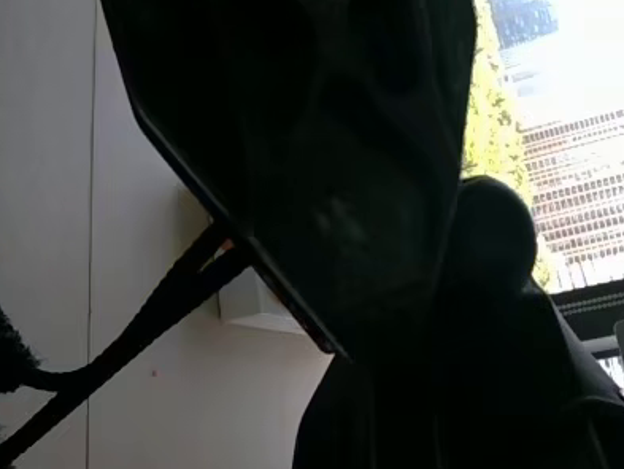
1. Tell me the distance from the viewpoint to point <335, 326>.
[A] 6.5 cm
[B] 11.1 cm
[C] 3.8 cm
[D] 19.1 cm
A
2. 10 cm: is point <559, 355> farther than that from the camera?
[A] Yes
[B] No
B
3. If I'm looking through this camera, how far away is point <548, 403>?
[A] 2.9 cm
[B] 12.3 cm
[C] 1.4 cm
[D] 6.0 cm
D
4. Kindly provide the distance between point <335, 326> and point <481, 204>.
[A] 2.3 cm
[B] 3.5 cm
A
5. Straight-line distance, point <559, 355> to point <324, 317>?
[A] 2.5 cm
[B] 0.6 cm
[C] 0.3 cm
[D] 1.2 cm
A
